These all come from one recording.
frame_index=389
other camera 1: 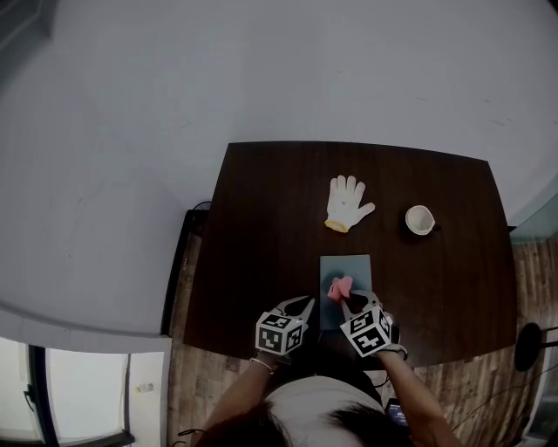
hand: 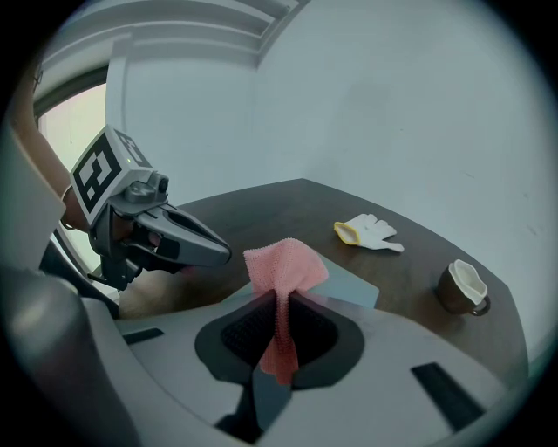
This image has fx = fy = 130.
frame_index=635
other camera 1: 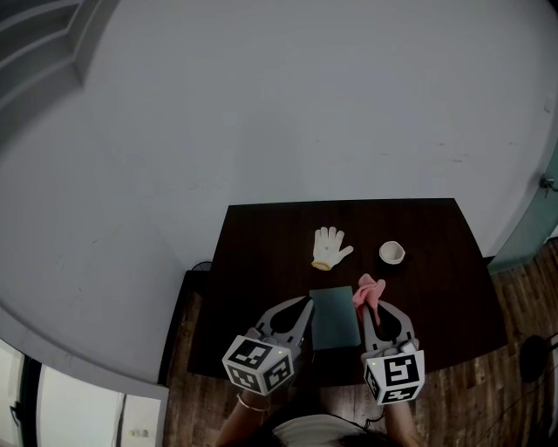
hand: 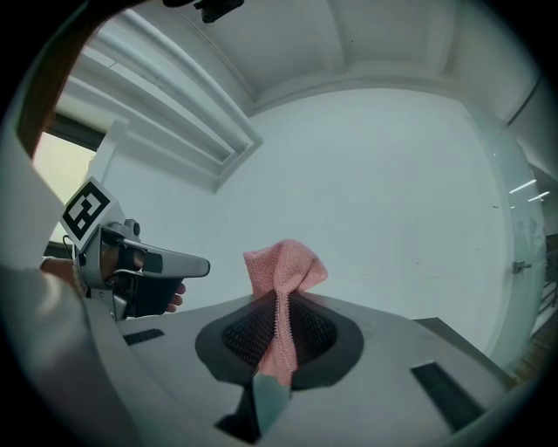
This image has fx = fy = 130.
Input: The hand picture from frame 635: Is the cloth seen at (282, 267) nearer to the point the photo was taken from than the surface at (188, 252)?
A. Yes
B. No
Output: A
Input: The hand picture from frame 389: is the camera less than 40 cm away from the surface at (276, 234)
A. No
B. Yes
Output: B
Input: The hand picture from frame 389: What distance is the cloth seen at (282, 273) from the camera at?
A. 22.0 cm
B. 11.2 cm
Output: B
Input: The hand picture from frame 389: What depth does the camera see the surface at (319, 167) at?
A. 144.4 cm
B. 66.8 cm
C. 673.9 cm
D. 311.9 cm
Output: B
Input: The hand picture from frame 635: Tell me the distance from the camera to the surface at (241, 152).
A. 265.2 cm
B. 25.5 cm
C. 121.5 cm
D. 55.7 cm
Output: C
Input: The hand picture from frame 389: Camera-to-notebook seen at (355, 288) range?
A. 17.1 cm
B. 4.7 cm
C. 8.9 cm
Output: A
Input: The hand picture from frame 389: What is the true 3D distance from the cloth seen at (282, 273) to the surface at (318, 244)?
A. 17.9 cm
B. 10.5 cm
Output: A
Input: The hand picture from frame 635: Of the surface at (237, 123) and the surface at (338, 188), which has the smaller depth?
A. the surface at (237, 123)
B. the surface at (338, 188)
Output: B
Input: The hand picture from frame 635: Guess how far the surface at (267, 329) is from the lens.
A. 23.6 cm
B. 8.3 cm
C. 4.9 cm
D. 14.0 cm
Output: B
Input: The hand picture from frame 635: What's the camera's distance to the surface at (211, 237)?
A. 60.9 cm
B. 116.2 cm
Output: B
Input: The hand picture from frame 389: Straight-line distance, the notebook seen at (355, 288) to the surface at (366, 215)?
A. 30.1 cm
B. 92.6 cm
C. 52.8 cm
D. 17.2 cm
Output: A
